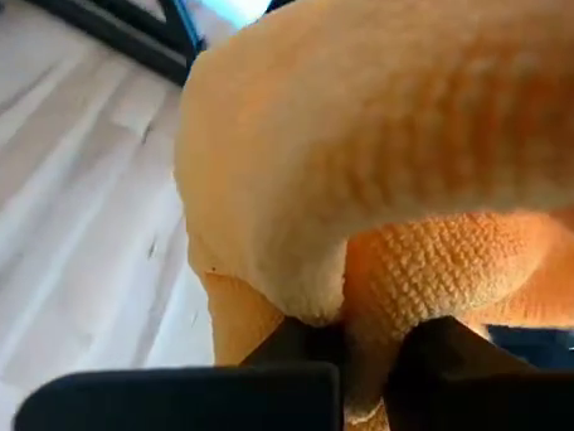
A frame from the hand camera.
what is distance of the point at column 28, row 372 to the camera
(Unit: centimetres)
approx. 30.0 cm

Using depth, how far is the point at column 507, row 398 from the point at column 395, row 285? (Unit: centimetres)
approx. 3.7 cm

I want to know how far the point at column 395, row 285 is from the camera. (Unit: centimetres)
approx. 7.2 cm

